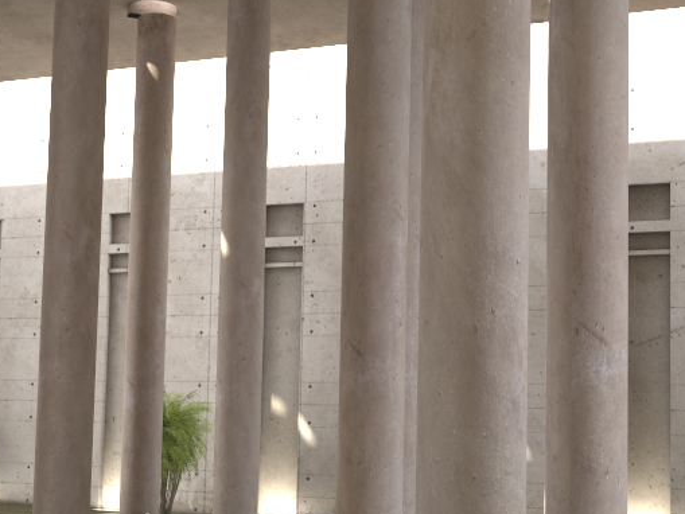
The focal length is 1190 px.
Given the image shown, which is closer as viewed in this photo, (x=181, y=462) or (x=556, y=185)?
(x=556, y=185)

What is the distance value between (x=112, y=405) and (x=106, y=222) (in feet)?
15.1

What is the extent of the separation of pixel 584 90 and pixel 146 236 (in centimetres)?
1261

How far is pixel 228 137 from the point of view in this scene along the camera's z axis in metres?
21.5

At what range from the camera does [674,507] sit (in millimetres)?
24779

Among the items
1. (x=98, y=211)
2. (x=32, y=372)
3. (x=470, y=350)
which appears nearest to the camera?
(x=470, y=350)

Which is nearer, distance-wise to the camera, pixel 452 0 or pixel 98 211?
pixel 452 0

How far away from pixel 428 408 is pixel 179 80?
2235 cm

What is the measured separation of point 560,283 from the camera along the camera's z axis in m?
12.5

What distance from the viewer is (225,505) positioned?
66.7ft

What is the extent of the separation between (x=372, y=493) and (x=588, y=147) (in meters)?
4.68

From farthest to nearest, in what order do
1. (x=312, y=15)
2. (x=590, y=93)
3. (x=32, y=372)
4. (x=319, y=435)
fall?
1. (x=32, y=372)
2. (x=319, y=435)
3. (x=312, y=15)
4. (x=590, y=93)

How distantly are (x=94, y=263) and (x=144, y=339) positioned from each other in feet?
22.6

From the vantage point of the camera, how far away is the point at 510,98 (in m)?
9.03

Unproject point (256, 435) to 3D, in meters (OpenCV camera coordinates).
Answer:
(-1.50, 3.12, 20.71)

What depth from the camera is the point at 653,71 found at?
86.5 feet

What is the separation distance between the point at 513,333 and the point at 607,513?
4.06m

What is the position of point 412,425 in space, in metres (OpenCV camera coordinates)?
(0.93, 2.26, 16.02)

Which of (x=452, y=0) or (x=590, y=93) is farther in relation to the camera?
(x=590, y=93)

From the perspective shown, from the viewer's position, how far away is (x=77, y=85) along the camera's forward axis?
54.7 feet

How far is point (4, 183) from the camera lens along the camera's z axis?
30760 millimetres

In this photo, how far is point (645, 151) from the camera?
26138 mm

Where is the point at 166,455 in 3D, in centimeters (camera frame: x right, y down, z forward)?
(-393, 444, 2629)
